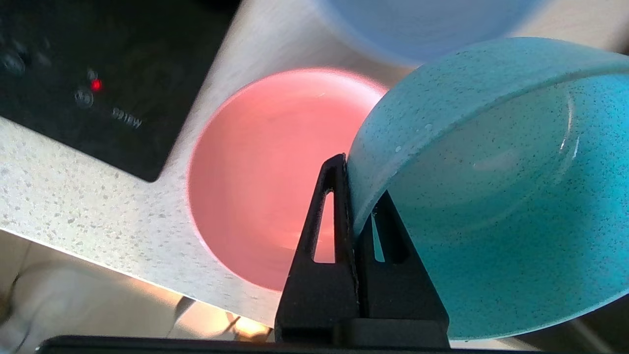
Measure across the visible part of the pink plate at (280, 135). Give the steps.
Actual size ≈ 17.7 cm
Opposite edges: (217, 258), (316, 68)
Size in the image = √((316 - 217)² + (258 - 68)²) = 214 px
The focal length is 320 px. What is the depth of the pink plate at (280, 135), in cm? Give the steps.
Depth = focal length · actual size / size in the image = 320 · 17.7 / 214 = 26.5 cm
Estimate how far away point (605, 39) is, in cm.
27.5
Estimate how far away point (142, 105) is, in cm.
25.6
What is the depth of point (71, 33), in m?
0.233
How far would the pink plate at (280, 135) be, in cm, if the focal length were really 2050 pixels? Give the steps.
Depth = focal length · actual size / size in the image = 2050 · 17.7 / 214 = 169.6 cm
